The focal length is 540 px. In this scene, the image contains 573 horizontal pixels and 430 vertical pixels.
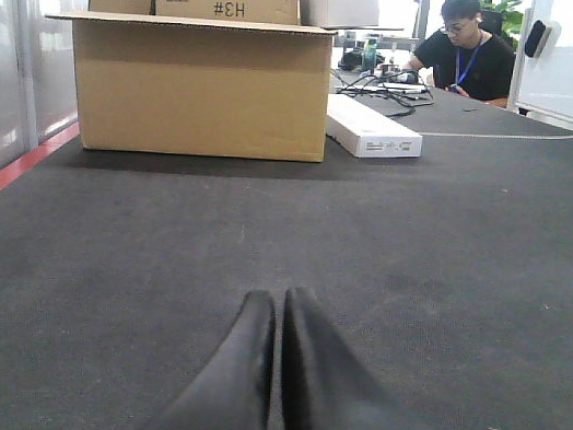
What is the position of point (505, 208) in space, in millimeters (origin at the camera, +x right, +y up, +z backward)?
(334, 11, -833)

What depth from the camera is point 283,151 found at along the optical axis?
1.008 meters

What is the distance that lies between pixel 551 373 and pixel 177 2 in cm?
82.3

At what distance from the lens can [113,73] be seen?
0.940 meters

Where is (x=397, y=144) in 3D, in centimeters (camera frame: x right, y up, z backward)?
(22.4, 14.2, -108.9)

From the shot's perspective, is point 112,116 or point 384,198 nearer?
point 384,198

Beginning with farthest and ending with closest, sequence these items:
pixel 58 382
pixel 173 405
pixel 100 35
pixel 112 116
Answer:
pixel 112 116 > pixel 100 35 > pixel 58 382 > pixel 173 405

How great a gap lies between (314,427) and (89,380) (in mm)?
372

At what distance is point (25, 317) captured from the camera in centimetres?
47.0

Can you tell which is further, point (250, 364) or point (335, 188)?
point (335, 188)

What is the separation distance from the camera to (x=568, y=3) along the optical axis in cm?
156.6

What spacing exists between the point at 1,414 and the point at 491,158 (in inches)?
40.70

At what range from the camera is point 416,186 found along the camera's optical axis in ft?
3.007

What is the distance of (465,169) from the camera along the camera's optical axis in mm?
1044

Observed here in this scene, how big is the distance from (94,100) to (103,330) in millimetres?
616

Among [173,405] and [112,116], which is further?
[112,116]

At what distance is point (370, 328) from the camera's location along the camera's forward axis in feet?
1.593

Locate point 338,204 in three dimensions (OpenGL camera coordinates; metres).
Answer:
(0.077, 0.017, -0.804)

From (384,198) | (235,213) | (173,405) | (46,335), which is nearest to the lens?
(173,405)

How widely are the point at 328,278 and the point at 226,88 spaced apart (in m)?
0.506

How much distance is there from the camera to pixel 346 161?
1.044 m

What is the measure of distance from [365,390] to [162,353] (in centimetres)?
38.0

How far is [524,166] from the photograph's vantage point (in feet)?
3.576
